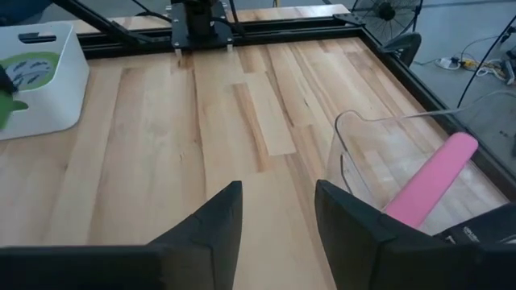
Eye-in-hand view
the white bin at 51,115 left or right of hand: left
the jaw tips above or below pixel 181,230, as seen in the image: above
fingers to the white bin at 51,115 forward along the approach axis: 26.7 centimeters
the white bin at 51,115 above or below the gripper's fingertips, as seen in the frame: above
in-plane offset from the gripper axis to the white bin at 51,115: left by 30.5 centimeters and down by 3.3 centimeters
